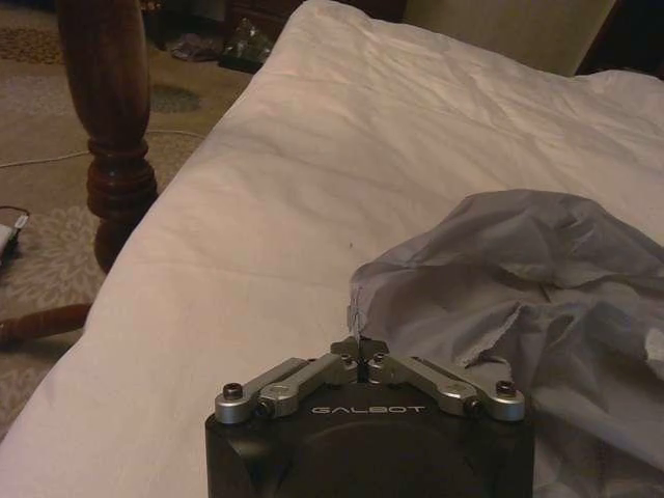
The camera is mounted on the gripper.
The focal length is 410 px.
**Please report the distance between the lens and the spot at (186,264).**
Roughly 11.7 inches from the viewpoint.

**Tell me which of the spot at (457,151) and the spot at (147,311) is more distant from the lens.**
That's the spot at (457,151).

**Give me the depth of the spot at (21,111).**
I'd say 65.2 inches.

**How far off is the spot at (563,151) from whoever took this picture?**
Maybe 28.6 inches.

**For this image, determine the depth of the spot at (305,99).**
The depth is 24.4 inches.

